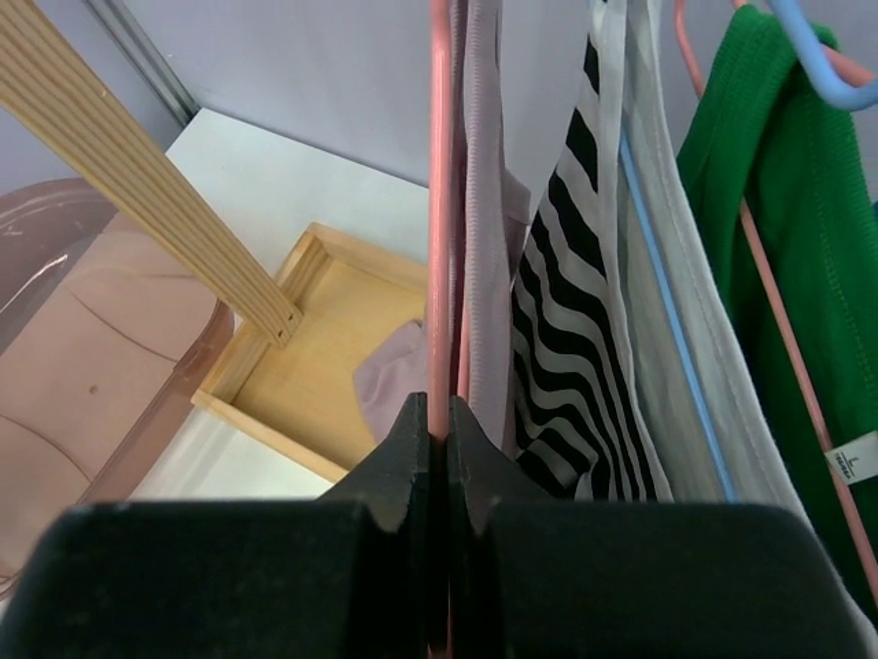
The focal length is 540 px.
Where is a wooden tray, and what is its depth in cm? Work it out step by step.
Location: (291, 397)
Opposite edges: (270, 445), (381, 250)
Apparent size = √((381 − 270)² + (445 − 250)²) = 224 px
Real size ≈ 23.4 cm
Distance from the camera = focal length × real size ÷ apparent size = 540 × 23.4 ÷ 224 = 56.4 cm
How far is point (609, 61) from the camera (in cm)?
20.7
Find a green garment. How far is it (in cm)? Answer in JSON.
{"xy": [763, 137], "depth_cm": 19.3}
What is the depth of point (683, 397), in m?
0.210
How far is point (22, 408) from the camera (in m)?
0.616
